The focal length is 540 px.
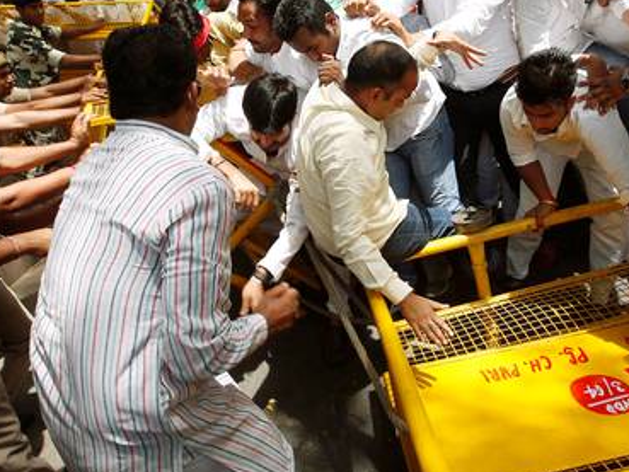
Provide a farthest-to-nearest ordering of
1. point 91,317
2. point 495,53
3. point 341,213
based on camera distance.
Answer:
point 495,53, point 341,213, point 91,317

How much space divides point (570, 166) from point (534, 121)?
873mm

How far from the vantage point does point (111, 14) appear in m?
8.20

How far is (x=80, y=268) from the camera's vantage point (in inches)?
56.7

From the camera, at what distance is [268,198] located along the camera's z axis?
311cm

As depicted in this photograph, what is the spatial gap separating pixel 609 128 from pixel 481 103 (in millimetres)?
1011

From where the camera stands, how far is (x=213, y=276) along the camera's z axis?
4.66ft

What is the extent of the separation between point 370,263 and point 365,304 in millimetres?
626

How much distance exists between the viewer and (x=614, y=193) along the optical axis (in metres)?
2.55

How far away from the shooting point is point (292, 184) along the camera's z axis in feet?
9.13

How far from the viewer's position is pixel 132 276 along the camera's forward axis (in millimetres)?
1399

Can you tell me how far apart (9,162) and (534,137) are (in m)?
2.72

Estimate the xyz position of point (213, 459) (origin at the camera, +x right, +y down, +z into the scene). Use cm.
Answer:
(-30, 67, 162)

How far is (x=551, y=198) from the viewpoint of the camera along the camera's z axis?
102 inches

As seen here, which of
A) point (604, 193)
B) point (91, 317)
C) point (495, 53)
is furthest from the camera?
point (495, 53)

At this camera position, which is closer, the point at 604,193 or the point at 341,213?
the point at 341,213

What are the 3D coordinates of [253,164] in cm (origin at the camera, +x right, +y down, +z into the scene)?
(-36, -42, 324)

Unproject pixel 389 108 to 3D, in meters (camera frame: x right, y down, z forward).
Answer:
(0.32, -0.54, 2.30)

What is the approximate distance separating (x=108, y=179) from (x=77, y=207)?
0.15 m

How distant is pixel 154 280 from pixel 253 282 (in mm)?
1133

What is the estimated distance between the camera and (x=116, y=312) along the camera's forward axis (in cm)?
139

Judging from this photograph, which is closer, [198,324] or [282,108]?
[198,324]

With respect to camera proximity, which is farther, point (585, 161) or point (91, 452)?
point (585, 161)
